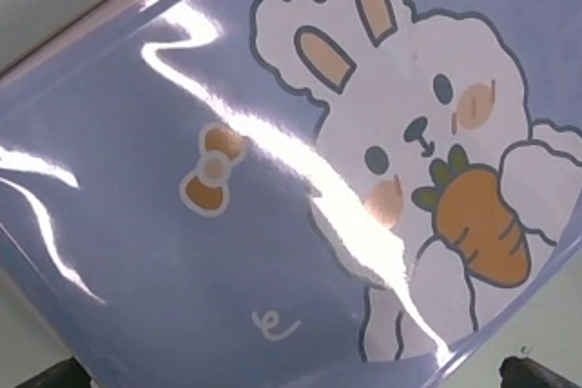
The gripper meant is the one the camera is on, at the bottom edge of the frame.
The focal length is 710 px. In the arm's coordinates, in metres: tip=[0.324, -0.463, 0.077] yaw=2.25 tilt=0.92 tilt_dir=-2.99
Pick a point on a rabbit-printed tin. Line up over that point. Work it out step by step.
Rabbit-printed tin: pixel (296, 167)
Spot straight below the gripper: (277, 365)
Error right in the image: about 0.004 m
Error up in the image: about 0.042 m
Image right, in the arm's axes = (cos(yaw), sin(yaw)) = (cos(2.25), sin(2.25)) = (-0.628, 0.778)
Image up, in the arm's axes = (-sin(yaw), cos(yaw)) = (-0.778, -0.628)
Move = error right * image right + error up * image up = 0.004 * (-0.628, 0.778) + 0.042 * (-0.778, -0.628) = (-0.035, -0.023) m
Goal = tip + move = (0.324, -0.463) + (-0.035, -0.023) = (0.289, -0.486) m
Length of the move = sqrt((-0.035)^2 + (-0.023)^2) = 0.042 m
Lined up before moving (within 0.02 m)? 0.042 >= 0.02, so no
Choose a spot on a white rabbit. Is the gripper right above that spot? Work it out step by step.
White rabbit: pixel (436, 149)
Spot straight below the gripper: (277, 365)
Error right in the image: about 0.041 m
Error up in the image: about 0.047 m
Image right, in the arm's axes = (cos(yaw), sin(yaw)) = (cos(2.25), sin(2.25)) = (-0.628, 0.778)
Image up, in the arm's axes = (-sin(yaw), cos(yaw)) = (-0.778, -0.628)
Move = error right * image right + error up * image up = 0.041 * (-0.628, 0.778) + 0.047 * (-0.778, -0.628) = (-0.062, 0.002) m
Goal = tip + move = (0.324, -0.463) + (-0.062, 0.002) = (0.262, -0.461) m
Length of the move = sqrt((-0.062)^2 + 0.002^2) = 0.062 m
Lined up (within 0.02 m)? 0.062 >= 0.02, so no
